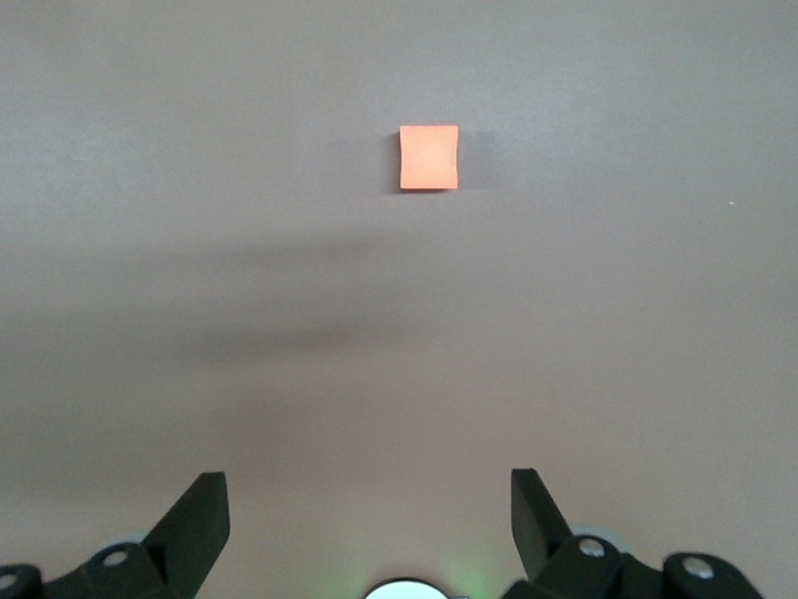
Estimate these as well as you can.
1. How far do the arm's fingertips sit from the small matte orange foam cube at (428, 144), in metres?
Roughly 0.408 metres.
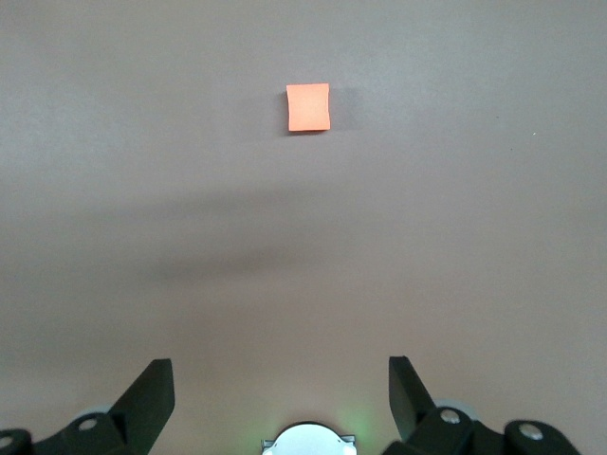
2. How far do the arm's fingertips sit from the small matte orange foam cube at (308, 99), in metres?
Roughly 0.441 metres.
